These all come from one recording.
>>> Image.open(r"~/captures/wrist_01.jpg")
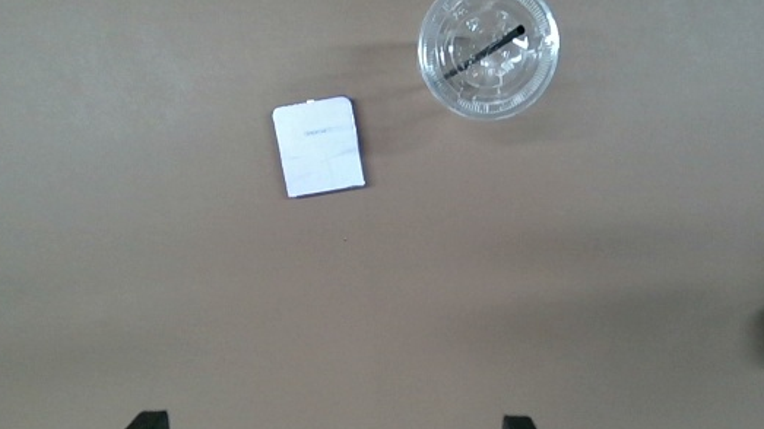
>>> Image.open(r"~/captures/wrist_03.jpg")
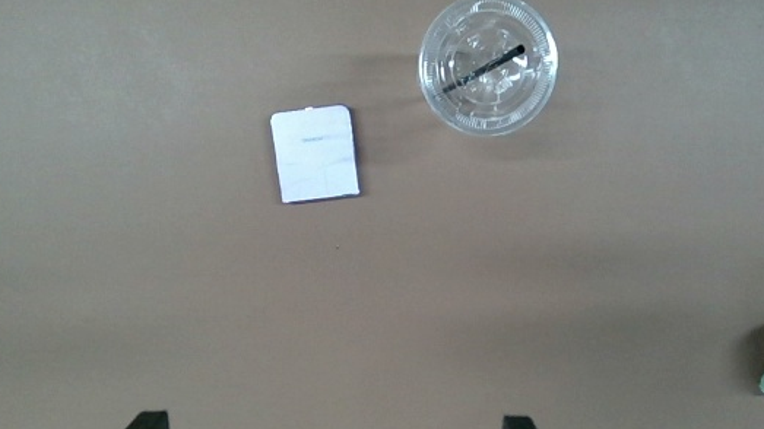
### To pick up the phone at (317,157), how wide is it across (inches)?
3.0 inches

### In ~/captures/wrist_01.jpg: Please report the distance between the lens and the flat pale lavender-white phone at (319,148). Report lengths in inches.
21.0 inches

